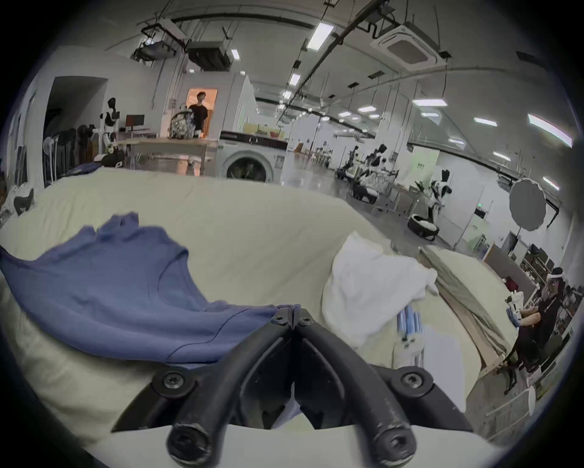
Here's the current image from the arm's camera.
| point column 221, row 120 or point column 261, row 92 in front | point column 221, row 120 |
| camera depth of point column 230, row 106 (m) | 4.7 |
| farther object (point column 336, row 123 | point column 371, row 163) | point column 336, row 123 |
